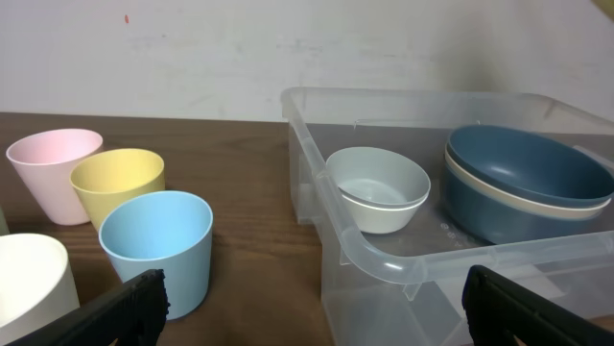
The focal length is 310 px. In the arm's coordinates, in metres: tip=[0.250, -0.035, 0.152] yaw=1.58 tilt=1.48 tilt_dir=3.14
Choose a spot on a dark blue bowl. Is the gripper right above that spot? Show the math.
Dark blue bowl: at (516, 160)
Where the gripper would land: below the picture
Gap right in the picture ≈ 0.294 m
Gap up in the picture ≈ 0.307 m
Picture right, in the arm's axes = (cos(yaw), sin(yaw)) = (cos(1.58), sin(1.58)) = (-0.009, 1.000)
Picture up, in the arm's axes = (-sin(yaw), cos(yaw)) = (-1.000, -0.009)
Move = gap right * picture right + gap up * picture up = 0.294 * (-0.009, 1.000) + 0.307 * (-1.000, -0.009) = (-0.310, 0.291) m
Goal = tip + move = (0.250, -0.035) + (-0.310, 0.291) = (-0.060, 0.256) m
Length of the move = sqrt((-0.310)^2 + 0.291^2) = 0.425 m
Lined up (within 0.02 m)? 0.425 >= 0.02, so no
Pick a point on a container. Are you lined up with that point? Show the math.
Container: at (395, 273)
Where the gripper would land: below the picture
Gap right in the picture ≈ 0.046 m
Gap up in the picture ≈ 0.040 m
Picture right, in the arm's axes = (cos(yaw), sin(yaw)) = (cos(1.58), sin(1.58)) = (-0.009, 1.000)
Picture up, in the arm's axes = (-sin(yaw), cos(yaw)) = (-1.000, -0.009)
Move = gap right * picture right + gap up * picture up = 0.046 * (-0.009, 1.000) + 0.040 * (-1.000, -0.009) = (-0.040, 0.046) m
Goal = tip + move = (0.250, -0.035) + (-0.040, 0.046) = (0.210, 0.011) m
Length of the move = sqrt((-0.040)^2 + 0.046^2) = 0.061 m
Lined up (within 0.02 m)? 0.061 >= 0.02, so no
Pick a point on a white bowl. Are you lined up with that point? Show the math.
White bowl: at (516, 202)
Where the gripper would land: below the picture
Gap right in the picture ≈ 0.219 m
Gap up in the picture ≈ 0.188 m
Picture right, in the arm's axes = (cos(yaw), sin(yaw)) = (cos(1.58), sin(1.58)) = (-0.009, 1.000)
Picture up, in the arm's axes = (-sin(yaw), cos(yaw)) = (-1.000, -0.009)
Move = gap right * picture right + gap up * picture up = 0.219 * (-0.009, 1.000) + 0.188 * (-1.000, -0.009) = (-0.190, 0.217) m
Goal = tip + move = (0.250, -0.035) + (-0.190, 0.217) = (0.060, 0.182) m
Length of the move = sqrt((-0.190)^2 + 0.217^2) = 0.288 m
Lined up (within 0.02 m)? 0.288 >= 0.02, so no
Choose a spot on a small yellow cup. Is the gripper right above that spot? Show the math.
Small yellow cup: at (118, 174)
Where the gripper would land: below the picture
Gap right in the picture ≈ -0.182 m
Gap up in the picture ≈ 0.204 m
Picture right, in the arm's axes = (cos(yaw), sin(yaw)) = (cos(1.58), sin(1.58)) = (-0.009, 1.000)
Picture up, in the arm's axes = (-sin(yaw), cos(yaw)) = (-1.000, -0.009)
Move = gap right * picture right + gap up * picture up = -0.182 * (-0.009, 1.000) + 0.204 * (-1.000, -0.009) = (-0.202, -0.184) m
Goal = tip + move = (0.250, -0.035) + (-0.202, -0.184) = (0.048, -0.219) m
Length of the move = sqrt((-0.202)^2 + (-0.184)^2) = 0.273 m
Lined up (within 0.02 m)? 0.273 >= 0.02, so no
